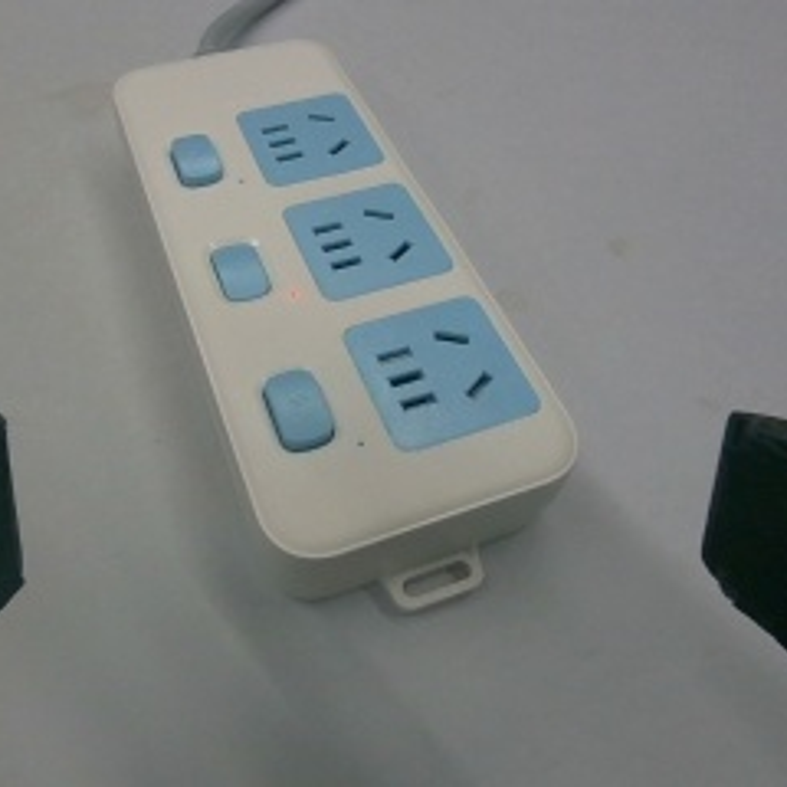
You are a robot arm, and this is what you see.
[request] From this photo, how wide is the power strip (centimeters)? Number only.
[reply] 6.8
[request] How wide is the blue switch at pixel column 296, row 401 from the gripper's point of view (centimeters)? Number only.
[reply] 1.1
